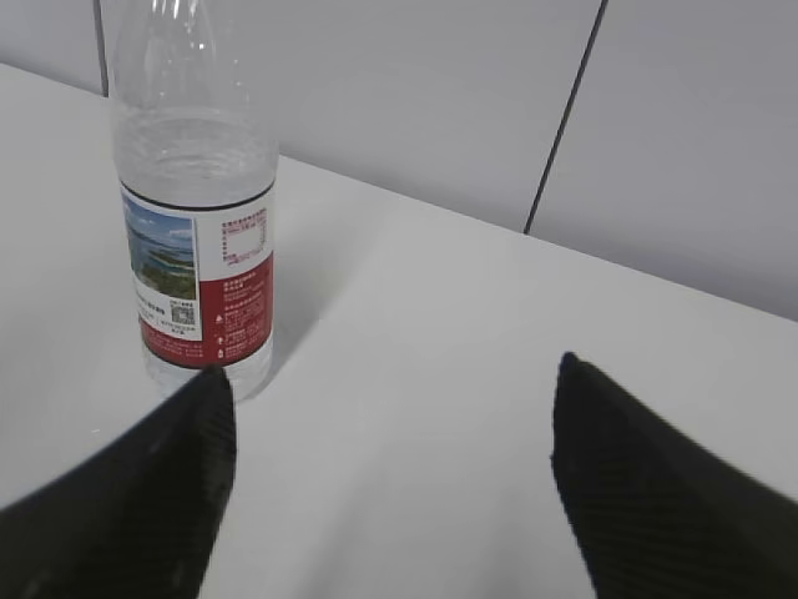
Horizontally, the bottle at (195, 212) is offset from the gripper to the left.
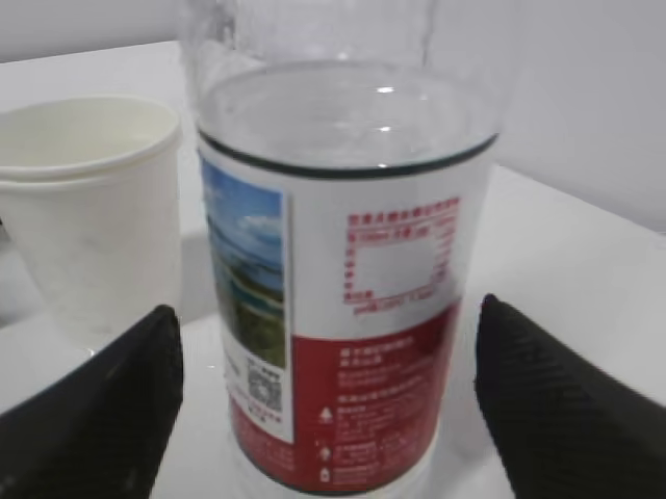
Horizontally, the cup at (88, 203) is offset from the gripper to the left.
